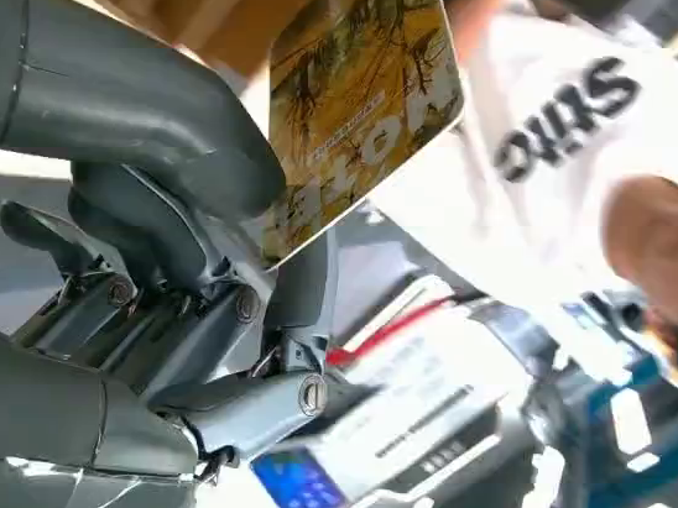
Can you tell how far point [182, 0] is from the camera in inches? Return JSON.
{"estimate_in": 9.1}
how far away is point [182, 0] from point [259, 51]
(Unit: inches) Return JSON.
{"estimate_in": 1.7}
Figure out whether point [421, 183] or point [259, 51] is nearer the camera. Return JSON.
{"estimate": "point [259, 51]"}
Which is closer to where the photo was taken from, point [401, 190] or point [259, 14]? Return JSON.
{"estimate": "point [259, 14]"}
